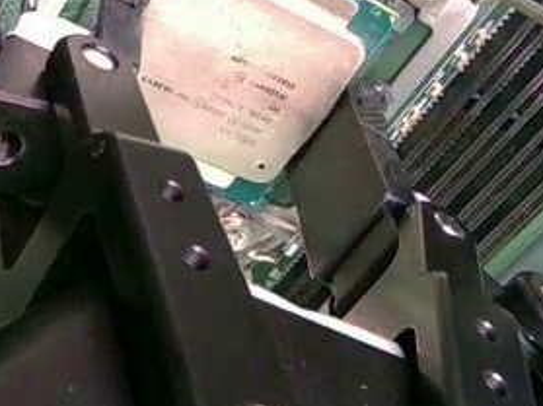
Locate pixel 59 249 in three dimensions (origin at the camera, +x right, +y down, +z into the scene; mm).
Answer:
(-26, 6, 95)

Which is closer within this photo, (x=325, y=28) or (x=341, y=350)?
(x=341, y=350)

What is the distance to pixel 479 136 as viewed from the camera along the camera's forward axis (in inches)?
6.69

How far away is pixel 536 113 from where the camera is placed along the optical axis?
0.548ft

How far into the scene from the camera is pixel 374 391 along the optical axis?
0.300 feet

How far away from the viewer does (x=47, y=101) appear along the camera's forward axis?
0.348ft

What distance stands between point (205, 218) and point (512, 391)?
41 millimetres

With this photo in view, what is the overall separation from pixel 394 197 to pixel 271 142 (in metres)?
0.036

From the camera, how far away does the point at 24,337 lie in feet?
0.234

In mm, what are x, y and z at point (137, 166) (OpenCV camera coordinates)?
(-15, -4, 87)

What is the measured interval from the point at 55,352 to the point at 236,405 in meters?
0.017

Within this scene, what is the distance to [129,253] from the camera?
79 millimetres

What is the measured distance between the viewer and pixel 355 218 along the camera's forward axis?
0.439 feet

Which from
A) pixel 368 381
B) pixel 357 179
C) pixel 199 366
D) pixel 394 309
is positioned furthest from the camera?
pixel 357 179

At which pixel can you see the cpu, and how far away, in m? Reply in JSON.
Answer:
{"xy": [250, 55], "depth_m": 0.143}

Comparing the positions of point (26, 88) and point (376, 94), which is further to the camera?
point (376, 94)

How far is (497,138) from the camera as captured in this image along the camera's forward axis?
171 mm

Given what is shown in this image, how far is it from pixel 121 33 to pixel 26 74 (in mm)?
19
